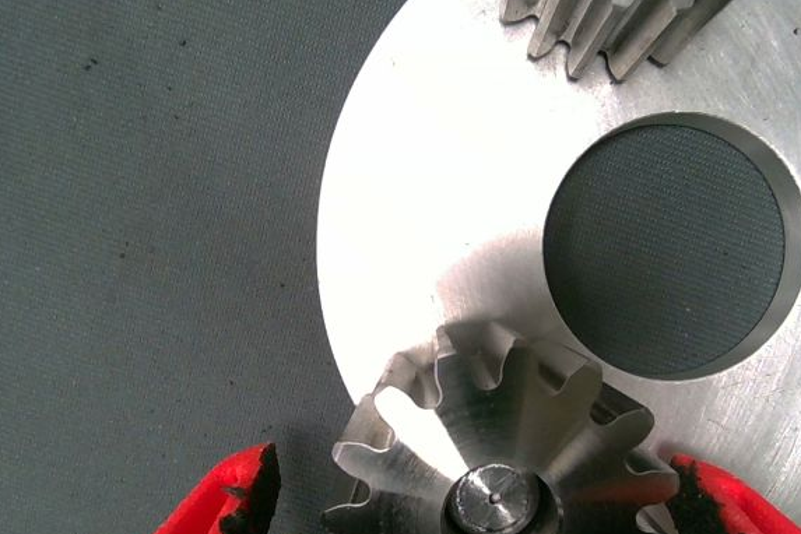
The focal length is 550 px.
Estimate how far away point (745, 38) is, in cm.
10.1
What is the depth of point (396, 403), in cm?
7.7
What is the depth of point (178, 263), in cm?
11.3
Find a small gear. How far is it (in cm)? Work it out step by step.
Location: (506, 484)
Opposite edges: (358, 487), (657, 528)
Size in pixels = √((657 − 358)² + (528 − 487)²) = 302 px
True size ≈ 4.4 cm
Distance = focal length × true size / size in pixels = 550 × 4.4 / 302 = 8.0 cm
